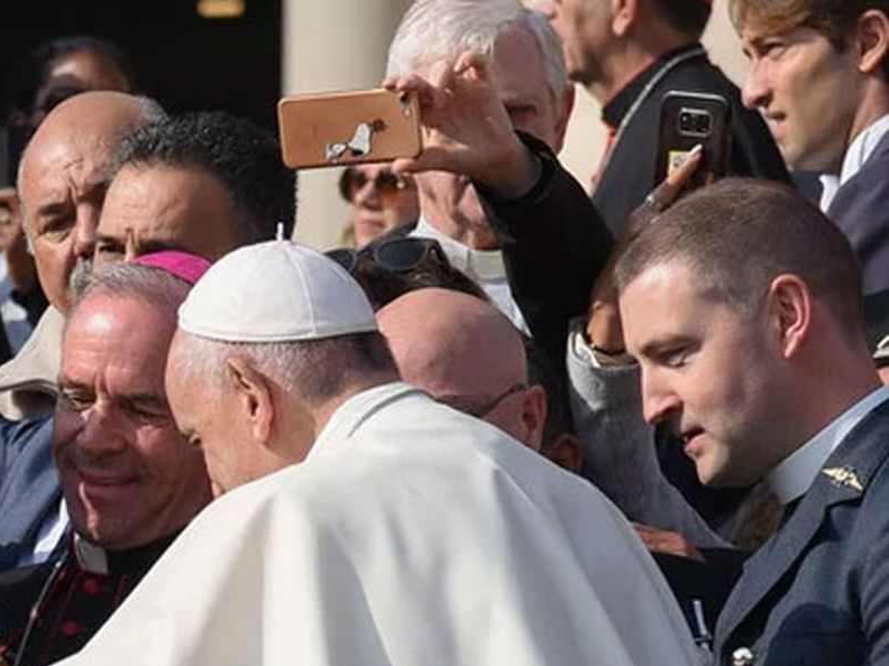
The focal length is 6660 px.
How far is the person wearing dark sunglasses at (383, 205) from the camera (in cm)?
1463.3
